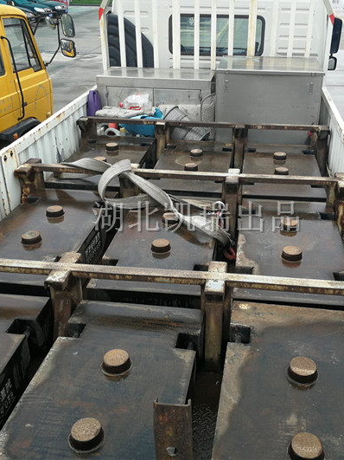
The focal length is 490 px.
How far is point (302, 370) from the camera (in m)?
1.656
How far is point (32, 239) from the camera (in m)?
2.715
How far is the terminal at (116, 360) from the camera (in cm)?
171.2
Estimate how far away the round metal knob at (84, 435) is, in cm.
157.3
